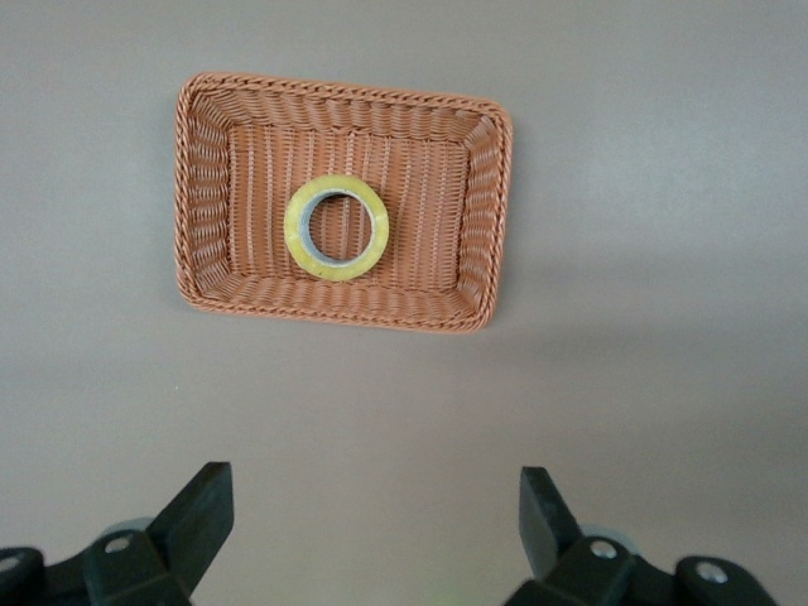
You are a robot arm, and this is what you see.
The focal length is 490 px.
Suppose the brown basket at x=256, y=135 gets flicked horizontally so it crosses the whole picture before leaving. Does it go right or left?
Right.
Would someone be mistaken to describe the tape as smaller than the brown basket at x=256, y=135?
No.
After a left-right mirror of this image, would the part of the brown basket at x=256, y=135 sit in the left or right half?
Right.
Photographed from the same distance, which would take up fewer pixels in the image, the tape or the brown basket at x=256, y=135?
The tape.
